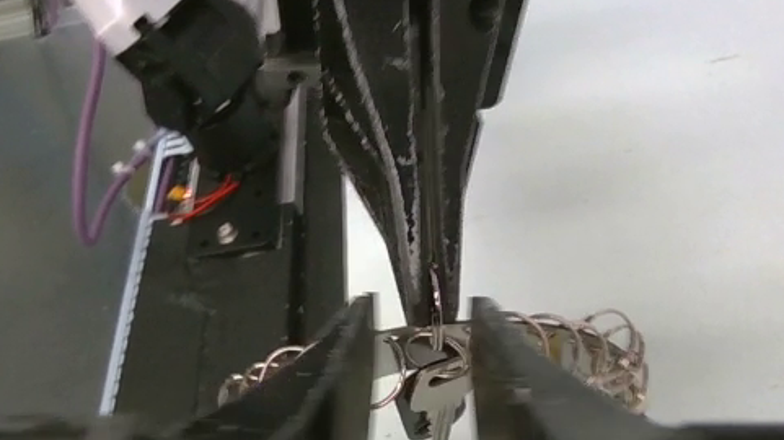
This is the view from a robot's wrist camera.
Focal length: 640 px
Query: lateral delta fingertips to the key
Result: 0.2 inches right
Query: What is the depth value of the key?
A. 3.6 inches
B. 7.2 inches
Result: B. 7.2 inches
